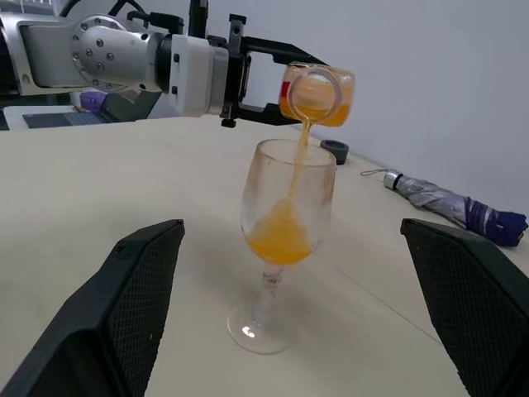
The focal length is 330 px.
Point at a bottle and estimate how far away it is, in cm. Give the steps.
Pixel: (316, 91)
Opposite edges: (282, 86), (352, 101)
Span in pixels = √((352 - 282)² + (101 - 86)²) = 72 px
Actual span ≈ 5.5 cm
Depth = focal length × actual span / span in pixels = 330 × 5.5 / 72 = 25.2 cm
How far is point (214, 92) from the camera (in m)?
0.23
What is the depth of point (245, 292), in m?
0.34
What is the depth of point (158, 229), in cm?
8.9
